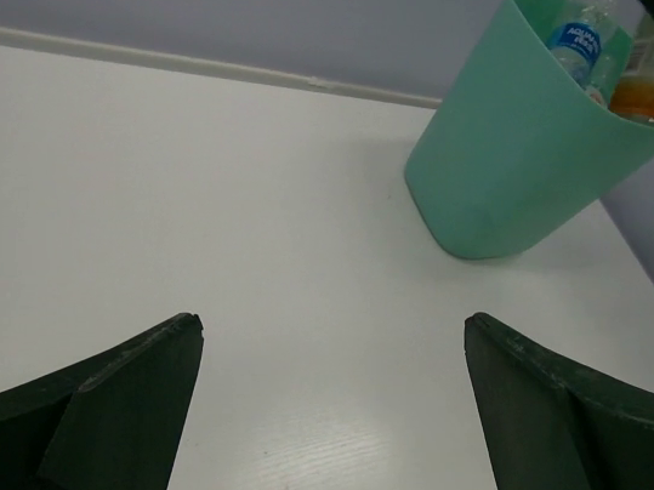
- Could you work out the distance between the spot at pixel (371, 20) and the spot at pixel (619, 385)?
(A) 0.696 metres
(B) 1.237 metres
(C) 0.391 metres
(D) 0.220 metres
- (A)
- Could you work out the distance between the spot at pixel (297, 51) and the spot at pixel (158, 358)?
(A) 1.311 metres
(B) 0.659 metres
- (B)
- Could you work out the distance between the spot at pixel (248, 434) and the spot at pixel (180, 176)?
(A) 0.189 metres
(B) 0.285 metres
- (B)
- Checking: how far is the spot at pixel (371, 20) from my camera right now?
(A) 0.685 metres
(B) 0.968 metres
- (A)
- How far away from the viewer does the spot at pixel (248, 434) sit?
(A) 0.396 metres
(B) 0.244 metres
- (A)
